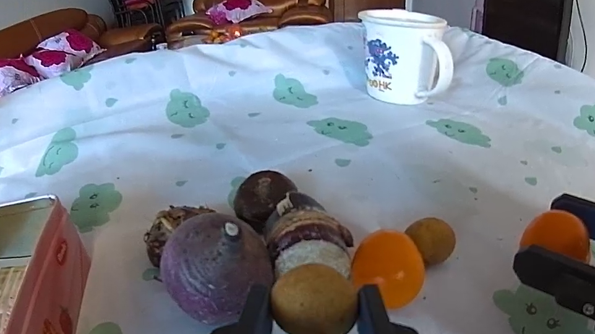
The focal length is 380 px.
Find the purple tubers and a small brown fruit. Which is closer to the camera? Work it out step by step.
Purple tubers: pixel (214, 268), depth ≈ 14.8 cm
Small brown fruit: pixel (429, 240), depth ≈ 19.3 cm
Comparison: 14.8 < 19.3
Closer to the camera: purple tubers
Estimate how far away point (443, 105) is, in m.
0.405
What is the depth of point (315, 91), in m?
0.430
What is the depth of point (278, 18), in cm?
314.6
